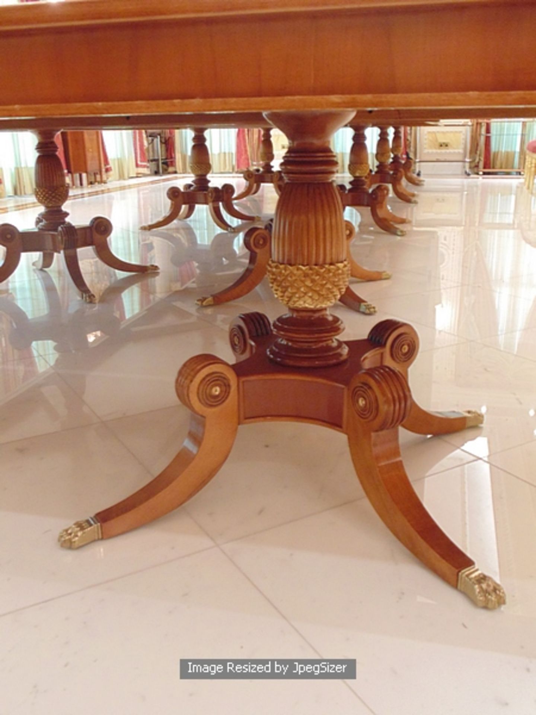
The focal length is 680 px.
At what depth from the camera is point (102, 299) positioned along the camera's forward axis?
2338 mm

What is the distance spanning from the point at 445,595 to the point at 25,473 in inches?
27.4

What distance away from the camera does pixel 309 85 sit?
637 millimetres

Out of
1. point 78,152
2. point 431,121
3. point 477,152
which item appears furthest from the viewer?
point 477,152

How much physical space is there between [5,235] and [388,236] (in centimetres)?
208

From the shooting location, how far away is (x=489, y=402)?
4.59 ft

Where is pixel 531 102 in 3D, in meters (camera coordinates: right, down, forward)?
(0.23, -0.22, 0.60)

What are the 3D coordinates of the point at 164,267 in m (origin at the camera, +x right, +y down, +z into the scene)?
(-0.43, -0.38, 2.86)

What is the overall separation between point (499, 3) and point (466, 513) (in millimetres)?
676

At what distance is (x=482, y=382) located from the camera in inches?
59.4

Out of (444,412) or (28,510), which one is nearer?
(28,510)

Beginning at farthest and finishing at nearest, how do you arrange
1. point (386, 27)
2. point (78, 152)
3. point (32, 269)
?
point (78, 152) → point (32, 269) → point (386, 27)

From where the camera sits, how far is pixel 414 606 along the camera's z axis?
2.63 ft

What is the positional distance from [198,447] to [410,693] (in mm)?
429

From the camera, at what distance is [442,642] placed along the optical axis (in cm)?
74

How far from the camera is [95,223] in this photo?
2385 millimetres

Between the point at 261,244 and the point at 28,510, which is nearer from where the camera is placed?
the point at 28,510

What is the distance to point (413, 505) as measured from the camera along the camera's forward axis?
901 millimetres

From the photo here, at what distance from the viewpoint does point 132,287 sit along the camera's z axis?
8.25 feet

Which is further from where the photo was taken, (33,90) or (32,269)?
(32,269)

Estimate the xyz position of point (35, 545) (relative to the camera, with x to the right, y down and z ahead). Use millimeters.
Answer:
(-318, 257, 929)

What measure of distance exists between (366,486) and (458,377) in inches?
26.3

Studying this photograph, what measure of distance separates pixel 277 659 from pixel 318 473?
425 mm
